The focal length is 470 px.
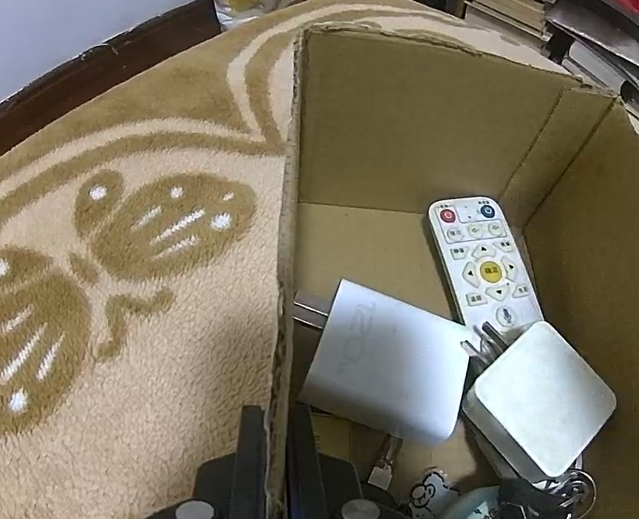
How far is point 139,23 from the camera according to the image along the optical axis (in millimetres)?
1020

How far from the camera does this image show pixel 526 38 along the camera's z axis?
0.91 metres

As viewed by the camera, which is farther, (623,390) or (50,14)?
(50,14)

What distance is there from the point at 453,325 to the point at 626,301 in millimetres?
76

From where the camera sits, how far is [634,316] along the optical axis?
0.16 metres

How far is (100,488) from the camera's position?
16.9 centimetres

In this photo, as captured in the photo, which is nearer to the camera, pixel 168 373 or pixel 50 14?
pixel 168 373

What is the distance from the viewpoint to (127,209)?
0.26 meters

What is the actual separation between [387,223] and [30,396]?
20.1 centimetres

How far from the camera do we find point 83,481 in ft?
0.56

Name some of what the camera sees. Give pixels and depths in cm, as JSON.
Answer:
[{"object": "white square adapter", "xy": [539, 401], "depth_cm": 16.0}, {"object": "white charger", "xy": [386, 371], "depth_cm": 17.4}, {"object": "white remote", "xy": [483, 264], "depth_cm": 21.9}]

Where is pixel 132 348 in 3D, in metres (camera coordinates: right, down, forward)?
(-0.089, 0.042, 0.210)

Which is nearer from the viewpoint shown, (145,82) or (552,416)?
(552,416)

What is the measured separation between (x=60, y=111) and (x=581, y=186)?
3.675 feet

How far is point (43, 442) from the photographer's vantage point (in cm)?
17.8

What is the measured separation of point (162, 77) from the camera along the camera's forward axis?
344 mm

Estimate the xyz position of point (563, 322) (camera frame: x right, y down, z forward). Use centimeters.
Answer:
(12.0, 2.8, 20.8)

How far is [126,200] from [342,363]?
17.0 centimetres
